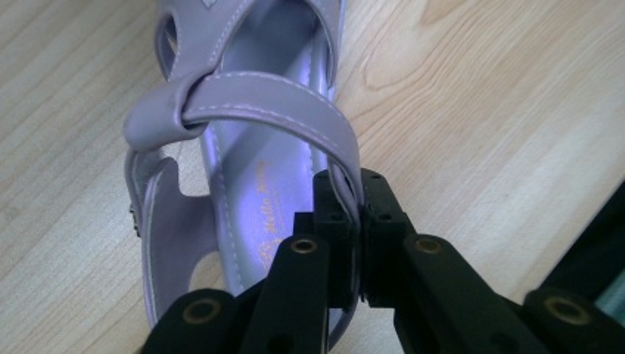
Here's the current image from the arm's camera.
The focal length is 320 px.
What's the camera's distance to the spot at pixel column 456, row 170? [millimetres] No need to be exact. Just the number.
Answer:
152
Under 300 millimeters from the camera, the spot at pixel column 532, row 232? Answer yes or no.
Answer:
yes
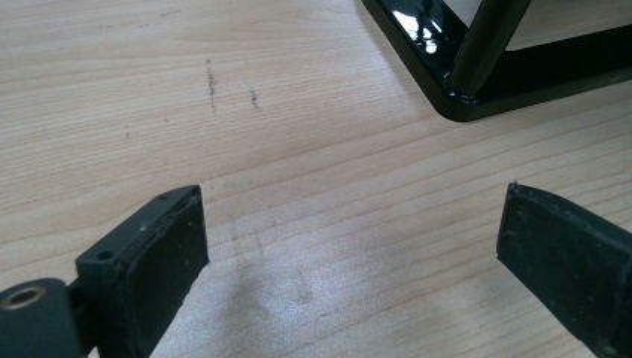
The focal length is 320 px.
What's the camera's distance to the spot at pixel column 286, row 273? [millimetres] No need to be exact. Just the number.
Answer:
122
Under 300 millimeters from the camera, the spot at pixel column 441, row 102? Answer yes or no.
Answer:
yes
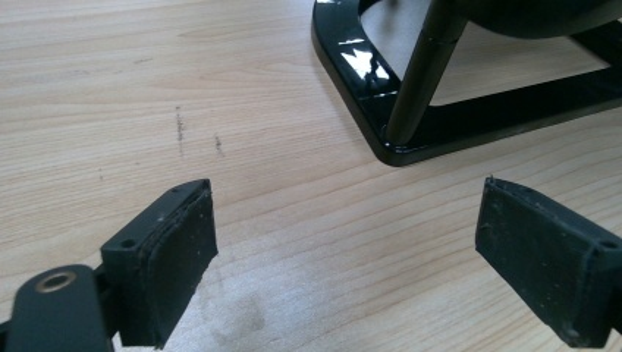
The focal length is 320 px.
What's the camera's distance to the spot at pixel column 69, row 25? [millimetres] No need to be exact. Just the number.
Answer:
249
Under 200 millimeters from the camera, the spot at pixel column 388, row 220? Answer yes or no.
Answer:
yes
